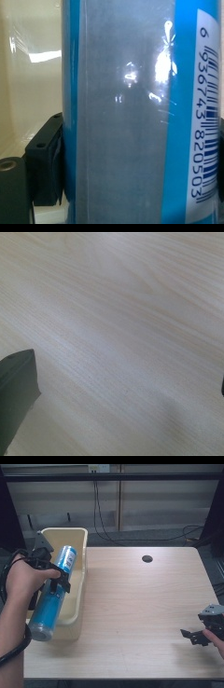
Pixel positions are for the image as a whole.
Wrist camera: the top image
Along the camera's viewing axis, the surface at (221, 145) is 77 millimetres out.
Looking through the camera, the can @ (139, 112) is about 60 millimetres away.
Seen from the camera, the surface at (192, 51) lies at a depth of 60 millimetres.
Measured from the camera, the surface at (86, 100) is 63 millimetres away.
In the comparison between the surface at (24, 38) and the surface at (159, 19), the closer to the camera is the surface at (159, 19).
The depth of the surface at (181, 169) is 63 millimetres.
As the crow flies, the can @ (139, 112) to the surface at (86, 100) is 17 millimetres.
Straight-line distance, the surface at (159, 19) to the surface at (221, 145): 52 millimetres.
